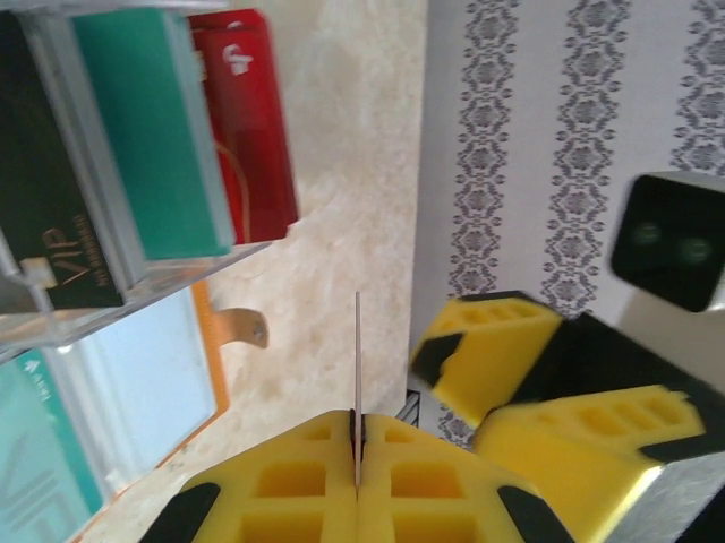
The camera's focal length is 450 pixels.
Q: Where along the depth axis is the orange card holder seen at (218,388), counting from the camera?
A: 0.269 m
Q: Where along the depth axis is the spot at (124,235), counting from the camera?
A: 0.150 m
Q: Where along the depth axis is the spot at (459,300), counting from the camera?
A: 0.171 m
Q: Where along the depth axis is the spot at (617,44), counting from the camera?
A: 0.558 m
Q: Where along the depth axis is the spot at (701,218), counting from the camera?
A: 0.144 m
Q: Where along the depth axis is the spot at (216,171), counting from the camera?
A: 0.171 m
